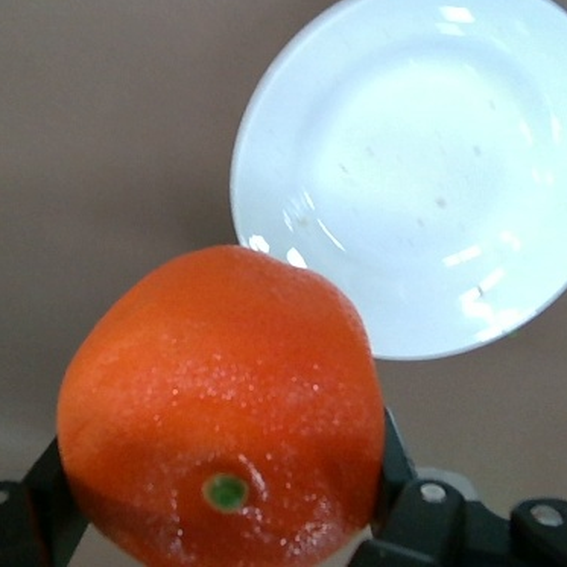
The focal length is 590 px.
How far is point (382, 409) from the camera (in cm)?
12.9
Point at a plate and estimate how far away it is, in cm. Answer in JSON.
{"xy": [432, 149], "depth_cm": 34.5}
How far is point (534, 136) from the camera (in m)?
0.339
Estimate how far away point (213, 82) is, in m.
0.330
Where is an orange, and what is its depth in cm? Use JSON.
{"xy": [222, 399], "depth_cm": 11.2}
